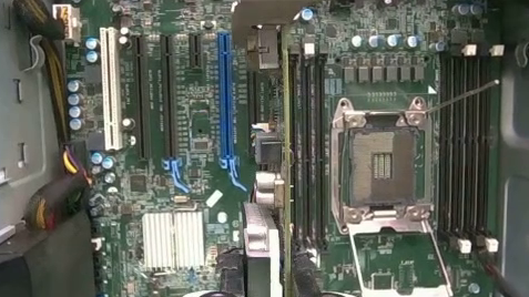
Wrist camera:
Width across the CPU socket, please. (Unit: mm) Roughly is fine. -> 76 mm.
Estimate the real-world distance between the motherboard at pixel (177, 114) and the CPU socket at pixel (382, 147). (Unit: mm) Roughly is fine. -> 153 mm.
